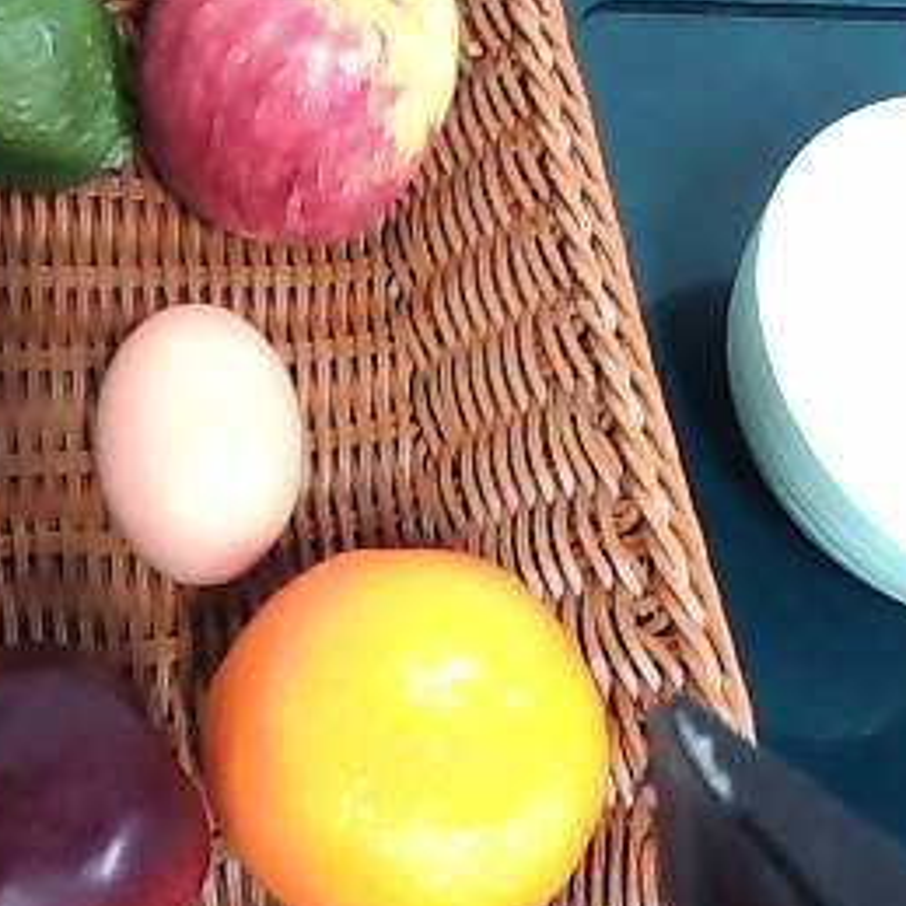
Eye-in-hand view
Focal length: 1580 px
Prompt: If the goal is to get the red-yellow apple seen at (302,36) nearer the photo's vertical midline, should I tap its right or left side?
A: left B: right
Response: A: left

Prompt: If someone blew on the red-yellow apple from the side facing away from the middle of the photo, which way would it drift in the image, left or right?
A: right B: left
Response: A: right

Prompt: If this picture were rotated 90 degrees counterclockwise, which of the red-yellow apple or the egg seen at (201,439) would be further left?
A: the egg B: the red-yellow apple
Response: B: the red-yellow apple

